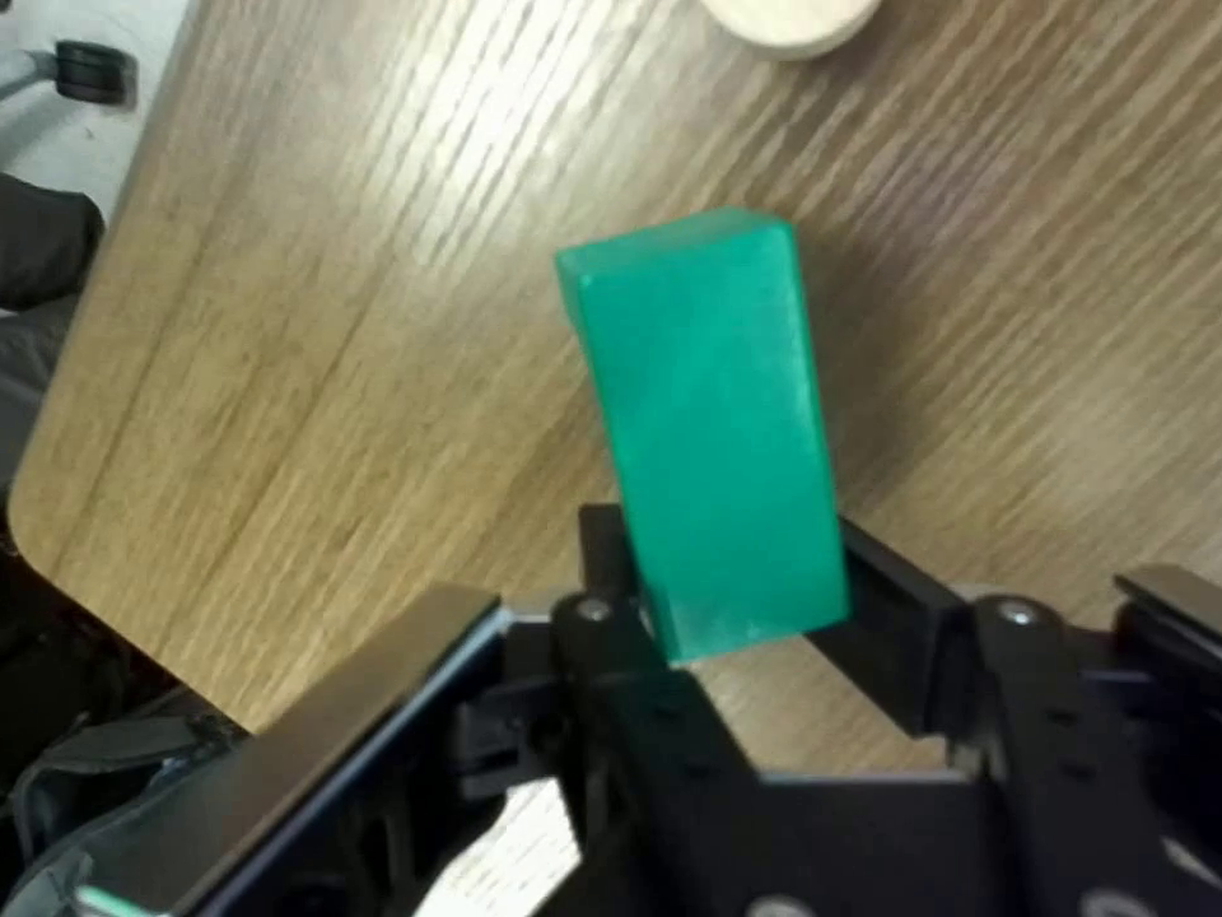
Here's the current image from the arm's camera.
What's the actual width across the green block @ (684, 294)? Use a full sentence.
Edge to edge, the green block @ (684, 294) spans 3.0 centimetres.

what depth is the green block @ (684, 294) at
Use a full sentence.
The green block @ (684, 294) appears at a camera distance of 12.7 centimetres.

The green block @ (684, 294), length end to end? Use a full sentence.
The longest measurement of the green block @ (684, 294) is around 6.4 centimetres.

